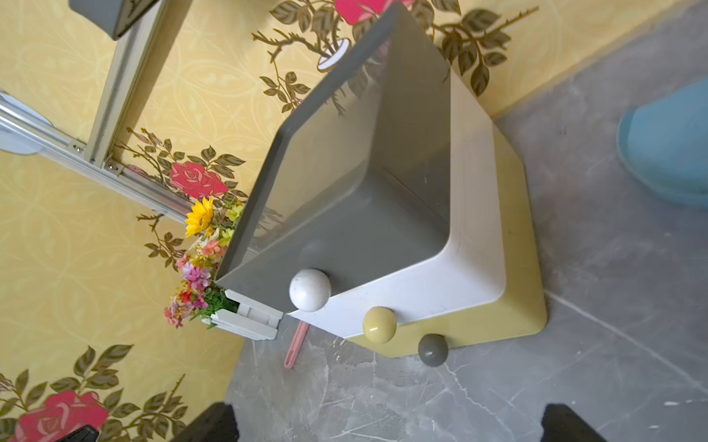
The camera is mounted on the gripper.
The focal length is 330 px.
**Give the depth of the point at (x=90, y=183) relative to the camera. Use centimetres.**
75 cm from the camera.

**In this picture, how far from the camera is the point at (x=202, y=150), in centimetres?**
The depth is 68 cm.

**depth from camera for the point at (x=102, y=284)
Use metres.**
Maybe 0.70 m.

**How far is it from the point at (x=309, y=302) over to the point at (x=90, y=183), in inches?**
That's roughly 29 in.

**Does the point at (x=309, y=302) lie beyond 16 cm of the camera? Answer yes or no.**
Yes.

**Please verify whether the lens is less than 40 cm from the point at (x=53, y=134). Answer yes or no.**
No.

